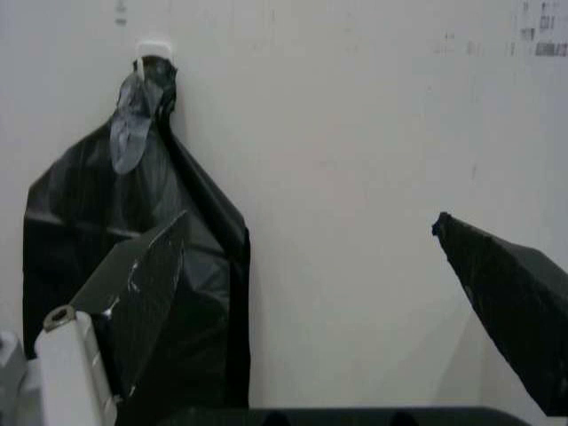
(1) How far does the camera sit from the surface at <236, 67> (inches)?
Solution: The surface at <236, 67> sits about 16.0 in away.
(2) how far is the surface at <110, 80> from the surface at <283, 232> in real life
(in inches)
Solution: It comes to 12.0 in.
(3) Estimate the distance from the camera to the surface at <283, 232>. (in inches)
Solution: It's about 16.5 in away.
